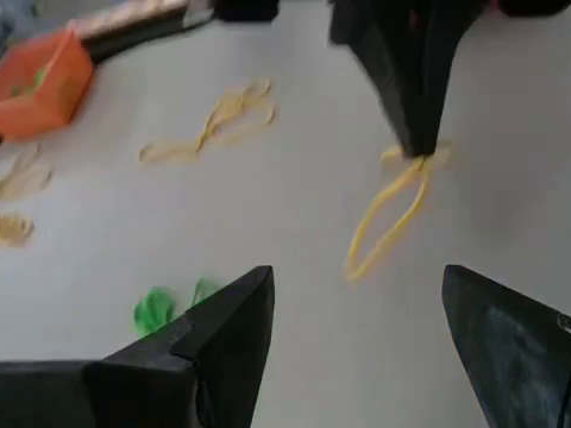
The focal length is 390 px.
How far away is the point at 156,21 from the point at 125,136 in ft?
0.79

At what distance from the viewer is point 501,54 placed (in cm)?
31.8

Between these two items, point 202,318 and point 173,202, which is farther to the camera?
point 173,202

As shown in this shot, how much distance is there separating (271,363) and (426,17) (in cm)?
21.4

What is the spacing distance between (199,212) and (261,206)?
61 millimetres

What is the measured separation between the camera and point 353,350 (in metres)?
0.23

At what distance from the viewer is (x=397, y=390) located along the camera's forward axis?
210 millimetres

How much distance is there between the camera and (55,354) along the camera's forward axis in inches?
12.66

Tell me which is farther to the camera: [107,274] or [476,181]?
[107,274]

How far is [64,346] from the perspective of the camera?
32.3 centimetres

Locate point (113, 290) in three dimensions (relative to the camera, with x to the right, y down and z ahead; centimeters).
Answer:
(-14.4, 6.5, 33.8)

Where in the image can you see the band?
(388, 220)

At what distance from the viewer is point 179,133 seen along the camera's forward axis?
431 millimetres

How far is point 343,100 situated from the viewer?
0.36m

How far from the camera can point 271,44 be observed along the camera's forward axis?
1.515ft

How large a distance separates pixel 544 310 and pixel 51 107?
57.3cm

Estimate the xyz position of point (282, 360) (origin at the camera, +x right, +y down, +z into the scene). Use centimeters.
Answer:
(-0.1, 9.4, 24.6)
